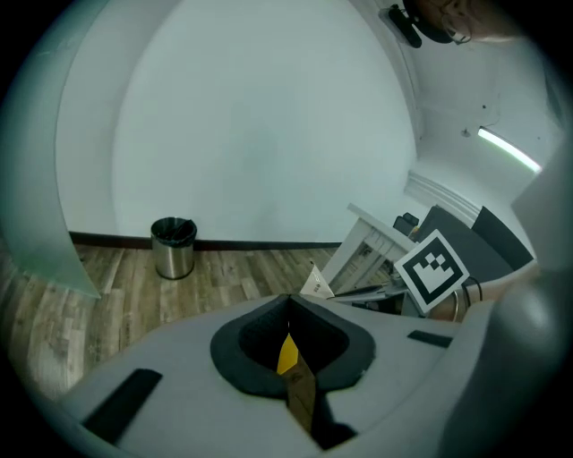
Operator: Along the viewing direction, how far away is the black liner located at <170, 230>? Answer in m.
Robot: The estimated depth of the black liner located at <170, 230> from the camera is 0.644m.
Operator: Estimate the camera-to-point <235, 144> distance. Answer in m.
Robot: The distance between the lens and point <235, 144> is 0.689m.
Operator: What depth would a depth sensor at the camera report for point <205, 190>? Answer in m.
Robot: Measured from the camera, point <205, 190> is 0.742m away.
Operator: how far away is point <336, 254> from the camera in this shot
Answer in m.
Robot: The range from the camera to point <336, 254> is 0.437m.
